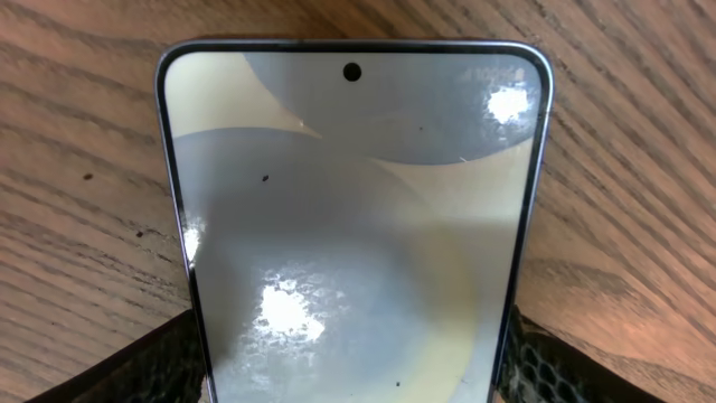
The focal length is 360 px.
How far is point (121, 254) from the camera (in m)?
0.092
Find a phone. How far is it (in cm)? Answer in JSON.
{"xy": [354, 147], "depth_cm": 7.4}
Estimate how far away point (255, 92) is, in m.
0.070
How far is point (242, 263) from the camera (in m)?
0.083
